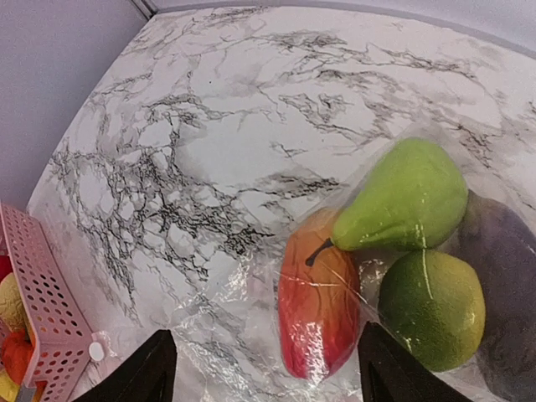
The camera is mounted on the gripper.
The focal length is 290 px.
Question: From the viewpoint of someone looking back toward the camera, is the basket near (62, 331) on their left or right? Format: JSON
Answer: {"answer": "right"}

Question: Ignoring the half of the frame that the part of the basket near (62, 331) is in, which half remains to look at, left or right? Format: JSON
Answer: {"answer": "right"}

